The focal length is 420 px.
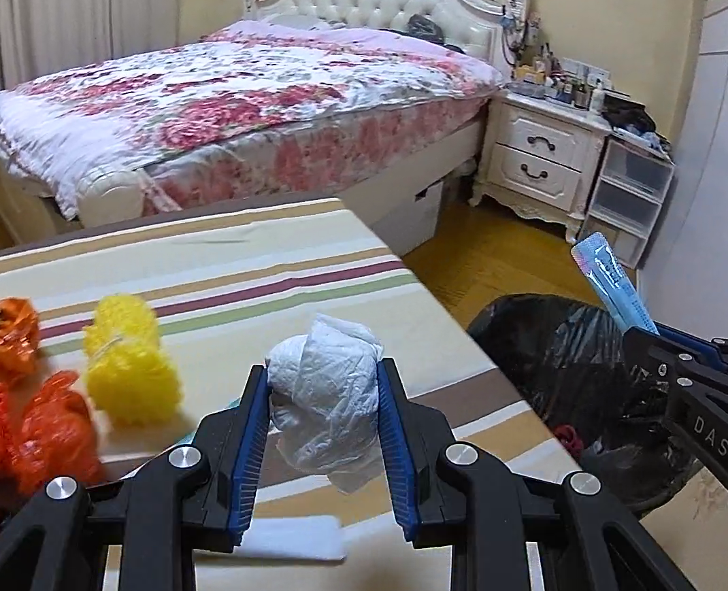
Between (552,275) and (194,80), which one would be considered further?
(552,275)

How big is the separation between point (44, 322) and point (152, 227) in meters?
0.146

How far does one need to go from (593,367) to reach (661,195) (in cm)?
148.0

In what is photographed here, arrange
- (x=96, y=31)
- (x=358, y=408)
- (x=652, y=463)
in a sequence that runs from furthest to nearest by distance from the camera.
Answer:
(x=96, y=31), (x=652, y=463), (x=358, y=408)

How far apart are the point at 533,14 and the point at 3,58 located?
2958 mm

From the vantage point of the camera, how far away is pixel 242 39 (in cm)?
191.5

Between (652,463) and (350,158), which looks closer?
(652,463)

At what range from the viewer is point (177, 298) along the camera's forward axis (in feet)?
0.927

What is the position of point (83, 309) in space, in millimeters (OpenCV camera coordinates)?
(-206, 13, 259)

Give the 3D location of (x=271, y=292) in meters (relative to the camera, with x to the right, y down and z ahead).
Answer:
(-0.066, -0.002, 0.296)

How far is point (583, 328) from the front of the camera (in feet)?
1.436

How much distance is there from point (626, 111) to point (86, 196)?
6.065 feet

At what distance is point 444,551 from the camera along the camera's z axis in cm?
16.4

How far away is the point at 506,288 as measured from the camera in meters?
1.406

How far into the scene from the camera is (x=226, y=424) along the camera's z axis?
90mm

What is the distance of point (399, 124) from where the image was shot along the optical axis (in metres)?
1.049

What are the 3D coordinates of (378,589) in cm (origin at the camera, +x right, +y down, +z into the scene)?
(1.0, 12.7, 14.8)

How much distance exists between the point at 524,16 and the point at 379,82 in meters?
1.206

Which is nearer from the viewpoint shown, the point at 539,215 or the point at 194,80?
the point at 194,80

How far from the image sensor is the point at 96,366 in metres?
0.175

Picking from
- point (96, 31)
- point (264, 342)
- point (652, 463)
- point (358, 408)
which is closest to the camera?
point (358, 408)

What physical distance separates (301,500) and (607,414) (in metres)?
0.378

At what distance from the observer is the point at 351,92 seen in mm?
905
